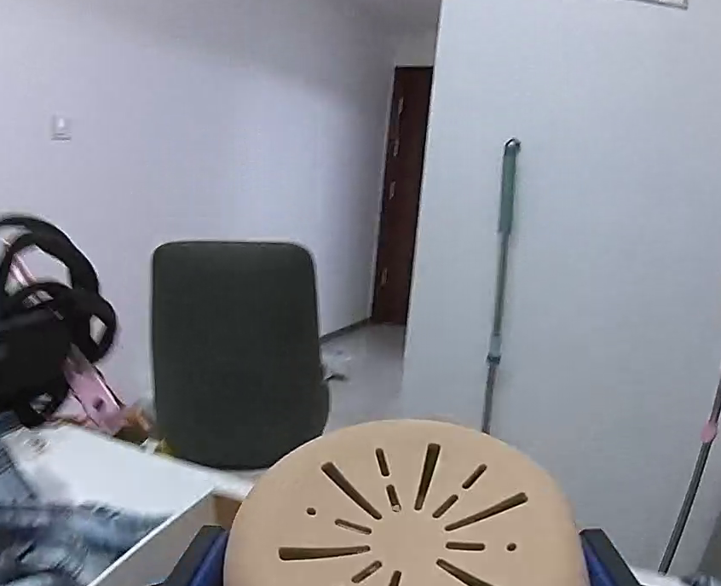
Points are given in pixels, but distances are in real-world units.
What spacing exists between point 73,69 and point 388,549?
81.88 inches

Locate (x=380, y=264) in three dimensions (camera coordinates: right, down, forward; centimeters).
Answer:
(16.3, -23.4, 434.3)

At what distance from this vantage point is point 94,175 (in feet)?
5.992

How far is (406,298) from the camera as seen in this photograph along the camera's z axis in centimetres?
426.3

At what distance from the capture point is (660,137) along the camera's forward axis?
1.092 meters

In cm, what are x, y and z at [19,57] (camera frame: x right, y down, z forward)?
(-116.1, -87.0, 139.1)

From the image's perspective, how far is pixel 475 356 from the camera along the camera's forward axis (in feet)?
4.435

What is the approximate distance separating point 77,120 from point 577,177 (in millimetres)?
1697

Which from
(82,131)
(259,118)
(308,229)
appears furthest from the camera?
(308,229)

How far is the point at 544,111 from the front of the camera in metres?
1.214

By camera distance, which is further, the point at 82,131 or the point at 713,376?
the point at 82,131

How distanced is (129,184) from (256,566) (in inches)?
86.48

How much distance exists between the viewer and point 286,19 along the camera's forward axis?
2748mm

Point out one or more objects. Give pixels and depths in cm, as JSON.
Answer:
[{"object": "dark chair", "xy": [237, 355], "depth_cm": 108.5}]

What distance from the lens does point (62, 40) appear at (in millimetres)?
1536

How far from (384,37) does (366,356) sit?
100.33 inches

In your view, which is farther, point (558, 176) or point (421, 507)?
point (558, 176)

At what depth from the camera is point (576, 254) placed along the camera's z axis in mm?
1216
